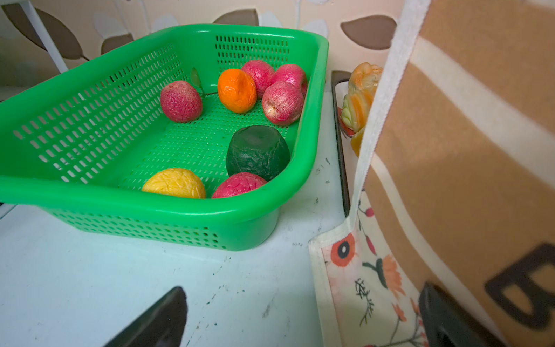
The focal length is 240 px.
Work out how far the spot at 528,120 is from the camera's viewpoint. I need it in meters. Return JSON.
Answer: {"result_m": 0.051}
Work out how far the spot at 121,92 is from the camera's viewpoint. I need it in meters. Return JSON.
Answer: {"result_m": 0.311}
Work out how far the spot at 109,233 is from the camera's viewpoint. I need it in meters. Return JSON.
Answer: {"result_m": 0.240}
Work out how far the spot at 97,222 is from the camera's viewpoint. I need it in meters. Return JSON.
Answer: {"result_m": 0.208}
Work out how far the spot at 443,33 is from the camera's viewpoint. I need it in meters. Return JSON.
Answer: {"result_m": 0.073}
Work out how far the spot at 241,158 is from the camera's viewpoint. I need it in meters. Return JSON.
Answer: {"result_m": 0.231}
